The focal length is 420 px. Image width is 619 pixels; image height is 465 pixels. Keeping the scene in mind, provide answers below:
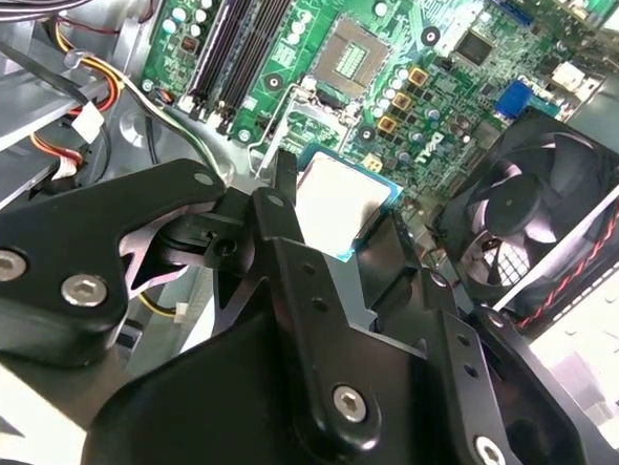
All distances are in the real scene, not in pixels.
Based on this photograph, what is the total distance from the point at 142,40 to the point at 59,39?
2.08 inches

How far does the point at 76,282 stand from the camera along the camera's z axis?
0.211ft

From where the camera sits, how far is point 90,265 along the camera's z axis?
0.224 feet

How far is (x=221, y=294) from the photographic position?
10.9 centimetres

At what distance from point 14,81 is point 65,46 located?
0.051 metres

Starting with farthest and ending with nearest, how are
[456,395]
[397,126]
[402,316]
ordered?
[397,126]
[402,316]
[456,395]

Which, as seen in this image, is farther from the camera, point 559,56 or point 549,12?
point 559,56

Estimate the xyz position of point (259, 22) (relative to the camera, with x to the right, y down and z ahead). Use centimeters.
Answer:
(-3.1, -13.1, 25.6)

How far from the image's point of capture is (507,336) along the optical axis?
11.3 cm

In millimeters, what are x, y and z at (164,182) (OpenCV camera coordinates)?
(-34, -12, 97)

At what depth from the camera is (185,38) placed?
255 millimetres

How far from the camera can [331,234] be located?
0.154m

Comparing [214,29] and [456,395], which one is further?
[214,29]

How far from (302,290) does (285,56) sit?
0.228 m

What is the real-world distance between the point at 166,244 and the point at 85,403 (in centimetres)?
4.8

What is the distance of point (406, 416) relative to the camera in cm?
7.5

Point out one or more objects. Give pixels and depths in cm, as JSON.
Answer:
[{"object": "cpu", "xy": [340, 204], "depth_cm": 14.8}, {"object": "bare socket", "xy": [350, 53], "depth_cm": 26.8}]

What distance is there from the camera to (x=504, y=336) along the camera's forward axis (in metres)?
0.112
